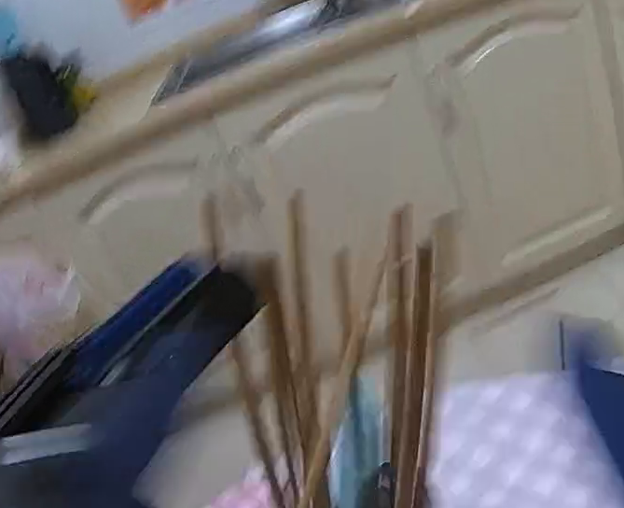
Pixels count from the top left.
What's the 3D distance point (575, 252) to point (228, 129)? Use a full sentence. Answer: From point (575, 252) to point (228, 129) it is 90.8 cm.
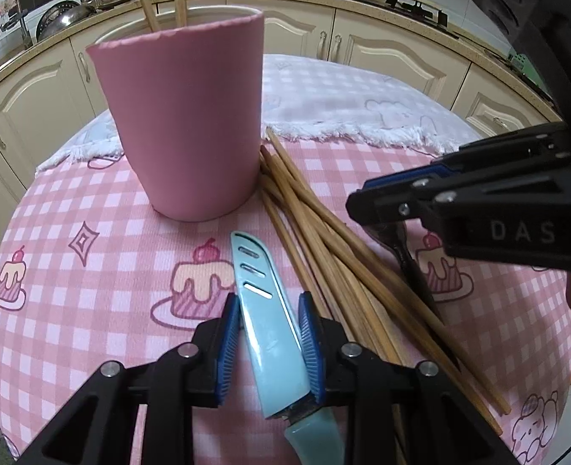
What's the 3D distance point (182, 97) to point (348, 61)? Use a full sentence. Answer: From point (182, 97) to point (348, 61) it is 76.8 cm.
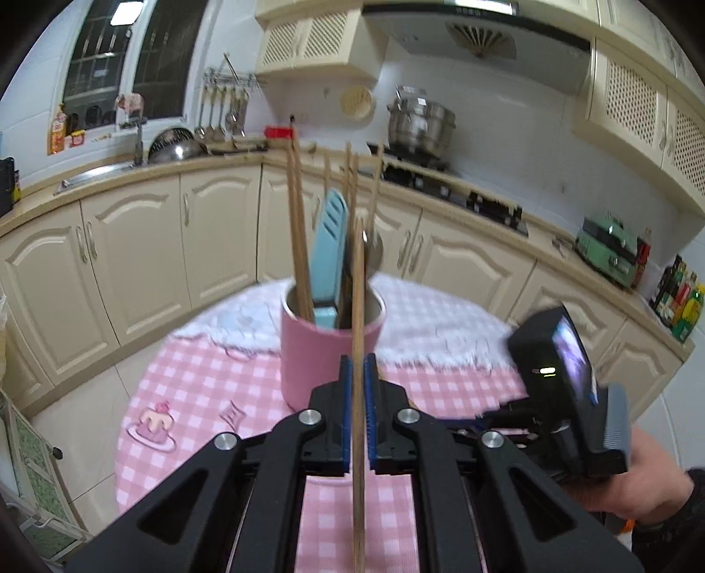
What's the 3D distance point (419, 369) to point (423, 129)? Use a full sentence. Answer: From point (419, 369) to point (423, 129) it is 96.8 cm.
